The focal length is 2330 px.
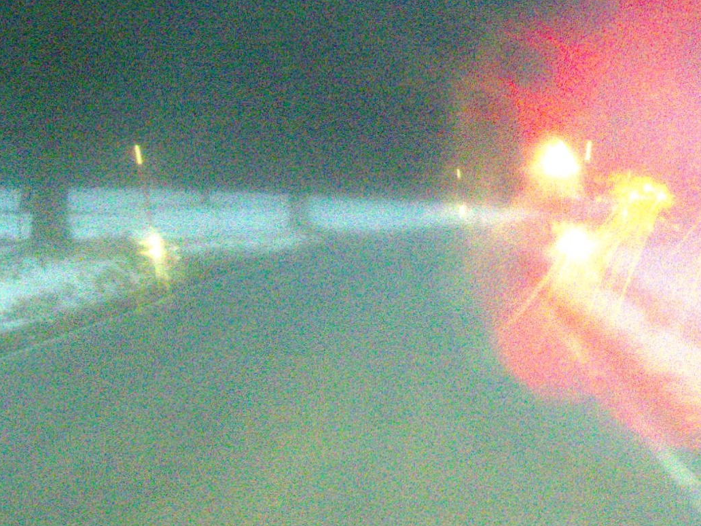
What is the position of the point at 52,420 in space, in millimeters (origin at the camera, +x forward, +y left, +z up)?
(14725, 1866, -980)

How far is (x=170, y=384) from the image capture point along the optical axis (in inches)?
677

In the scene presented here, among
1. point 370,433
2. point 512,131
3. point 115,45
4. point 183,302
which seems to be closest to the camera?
point 370,433

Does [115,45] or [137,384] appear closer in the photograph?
[137,384]

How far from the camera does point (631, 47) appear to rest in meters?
56.2

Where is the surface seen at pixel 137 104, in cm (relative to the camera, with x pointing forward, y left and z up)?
(3785, 344, 256)

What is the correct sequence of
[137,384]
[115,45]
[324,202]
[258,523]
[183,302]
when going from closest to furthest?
1. [258,523]
2. [137,384]
3. [183,302]
4. [115,45]
5. [324,202]

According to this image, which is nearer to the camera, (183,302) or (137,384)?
(137,384)

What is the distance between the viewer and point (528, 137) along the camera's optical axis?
56576 mm

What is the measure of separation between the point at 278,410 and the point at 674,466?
11.9 ft

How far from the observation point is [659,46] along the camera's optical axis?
56.2m

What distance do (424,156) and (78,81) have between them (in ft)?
44.2

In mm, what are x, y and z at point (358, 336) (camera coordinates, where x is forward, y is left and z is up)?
(22532, -85, -708)

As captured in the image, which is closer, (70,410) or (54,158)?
(70,410)

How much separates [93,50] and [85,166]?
329 centimetres

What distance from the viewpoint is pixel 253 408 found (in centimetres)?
1558

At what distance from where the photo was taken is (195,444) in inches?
523

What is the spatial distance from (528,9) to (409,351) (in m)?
37.3

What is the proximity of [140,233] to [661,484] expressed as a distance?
112 ft

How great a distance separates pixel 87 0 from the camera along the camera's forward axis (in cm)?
4578

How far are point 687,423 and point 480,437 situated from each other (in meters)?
2.02

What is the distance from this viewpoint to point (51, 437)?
1354 centimetres

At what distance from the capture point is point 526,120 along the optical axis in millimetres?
56589
